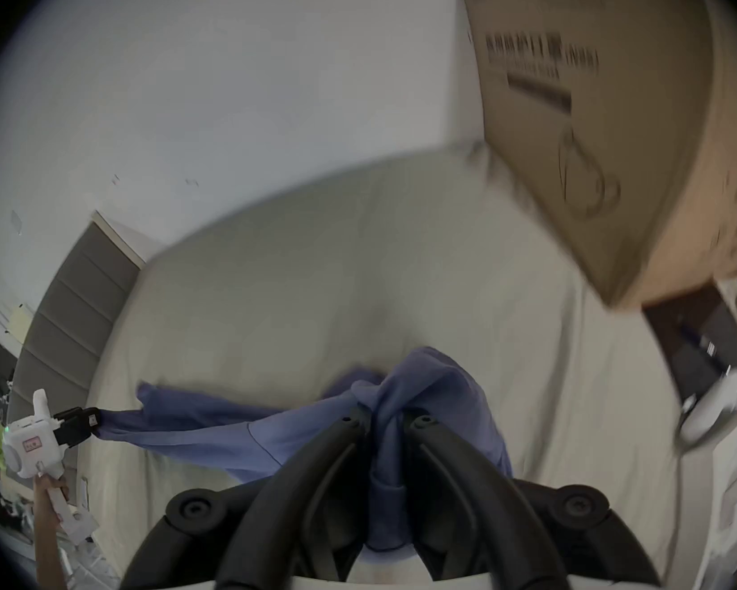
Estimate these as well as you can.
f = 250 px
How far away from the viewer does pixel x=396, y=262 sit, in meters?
About 0.367 m.
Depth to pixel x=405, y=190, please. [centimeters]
About 47.5 cm.
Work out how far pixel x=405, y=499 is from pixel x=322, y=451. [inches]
About 1.7 in.
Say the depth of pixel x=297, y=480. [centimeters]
About 5.6 cm.
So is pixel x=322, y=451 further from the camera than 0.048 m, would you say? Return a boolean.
True
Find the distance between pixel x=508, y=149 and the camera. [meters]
About 0.429 m.
